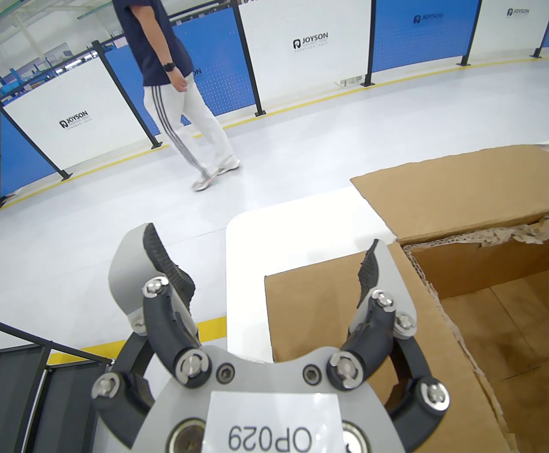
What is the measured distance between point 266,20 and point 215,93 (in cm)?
86.4

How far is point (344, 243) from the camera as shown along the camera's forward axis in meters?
0.371

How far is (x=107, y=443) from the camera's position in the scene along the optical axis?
78.4 cm

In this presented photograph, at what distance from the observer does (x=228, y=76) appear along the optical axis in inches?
86.77

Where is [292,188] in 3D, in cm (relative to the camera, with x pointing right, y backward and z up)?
(19.1, -149.5, 31.0)

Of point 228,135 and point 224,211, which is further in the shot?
point 228,135

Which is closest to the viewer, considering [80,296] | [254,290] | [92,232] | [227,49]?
[254,290]

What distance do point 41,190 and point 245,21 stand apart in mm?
3152

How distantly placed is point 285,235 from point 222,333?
791 mm

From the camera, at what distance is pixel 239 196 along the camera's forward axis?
1566mm

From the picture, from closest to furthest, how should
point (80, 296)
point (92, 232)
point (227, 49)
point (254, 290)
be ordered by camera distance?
1. point (254, 290)
2. point (80, 296)
3. point (92, 232)
4. point (227, 49)

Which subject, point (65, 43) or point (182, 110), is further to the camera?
point (65, 43)

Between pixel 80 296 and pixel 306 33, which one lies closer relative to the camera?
pixel 80 296

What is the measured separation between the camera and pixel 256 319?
0.313 metres

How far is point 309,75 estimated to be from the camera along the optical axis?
2338 millimetres

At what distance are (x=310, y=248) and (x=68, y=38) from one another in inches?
126.07

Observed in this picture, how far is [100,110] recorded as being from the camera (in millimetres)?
2180

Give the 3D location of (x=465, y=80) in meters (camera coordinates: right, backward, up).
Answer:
(2.351, -2.182, 1.776)

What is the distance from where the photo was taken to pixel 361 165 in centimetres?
150.8

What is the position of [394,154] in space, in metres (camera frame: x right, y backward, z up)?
(0.972, -1.521, 0.578)

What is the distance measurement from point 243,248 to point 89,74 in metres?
2.863

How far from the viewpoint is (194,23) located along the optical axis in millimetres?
1851

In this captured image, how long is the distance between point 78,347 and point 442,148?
272.9 centimetres
